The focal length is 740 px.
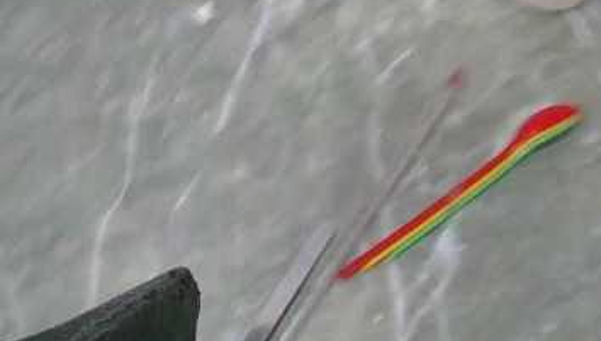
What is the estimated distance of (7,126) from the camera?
0.412m

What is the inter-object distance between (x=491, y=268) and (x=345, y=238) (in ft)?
0.235

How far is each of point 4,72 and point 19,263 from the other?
106 mm

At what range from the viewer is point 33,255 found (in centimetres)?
38.5

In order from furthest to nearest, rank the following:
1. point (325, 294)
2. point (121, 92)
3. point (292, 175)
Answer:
point (121, 92), point (292, 175), point (325, 294)

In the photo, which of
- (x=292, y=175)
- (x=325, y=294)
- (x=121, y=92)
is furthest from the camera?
(x=121, y=92)

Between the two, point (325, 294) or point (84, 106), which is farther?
point (84, 106)

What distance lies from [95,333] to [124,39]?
32.3 cm

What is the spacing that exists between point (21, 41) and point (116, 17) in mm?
51

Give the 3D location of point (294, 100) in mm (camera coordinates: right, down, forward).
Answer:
(-1, -35, 386)

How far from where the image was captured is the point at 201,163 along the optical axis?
38.4 centimetres

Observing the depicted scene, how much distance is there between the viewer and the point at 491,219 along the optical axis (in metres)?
0.346

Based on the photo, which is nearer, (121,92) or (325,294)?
(325,294)

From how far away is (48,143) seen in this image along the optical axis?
1.325 ft

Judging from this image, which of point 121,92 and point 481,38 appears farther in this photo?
point 121,92

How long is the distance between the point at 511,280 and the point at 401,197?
0.067m

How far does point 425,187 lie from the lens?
1.173 feet

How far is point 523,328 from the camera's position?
12.83 inches

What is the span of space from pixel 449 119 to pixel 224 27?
13.0 centimetres

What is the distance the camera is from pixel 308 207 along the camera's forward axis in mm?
366

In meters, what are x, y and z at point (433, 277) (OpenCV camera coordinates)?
(0.063, 0.051, 0.342)

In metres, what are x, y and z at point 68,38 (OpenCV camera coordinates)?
(-0.120, -0.070, 0.423)

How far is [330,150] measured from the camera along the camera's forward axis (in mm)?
373
